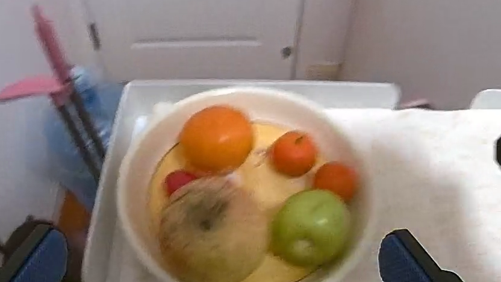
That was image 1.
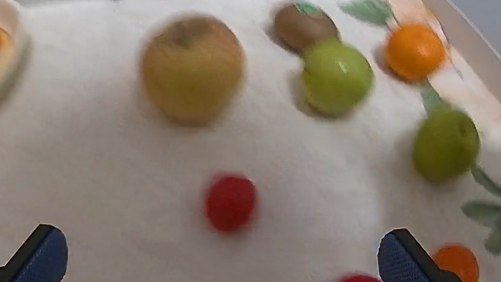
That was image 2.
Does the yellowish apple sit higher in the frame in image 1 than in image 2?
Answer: no
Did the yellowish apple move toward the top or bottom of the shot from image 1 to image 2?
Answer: top
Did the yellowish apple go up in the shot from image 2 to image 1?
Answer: no
